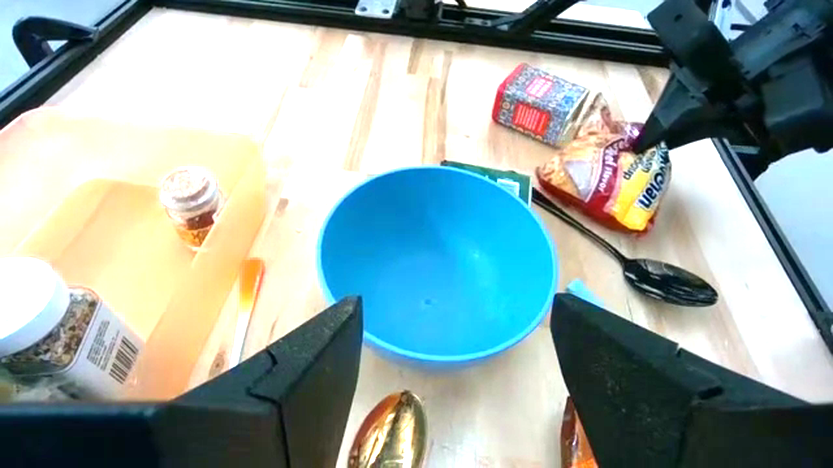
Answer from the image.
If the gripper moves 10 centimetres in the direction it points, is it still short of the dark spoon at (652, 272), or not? yes
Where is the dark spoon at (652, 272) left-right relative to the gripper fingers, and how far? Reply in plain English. Approximately 17.4 centimetres to the right.
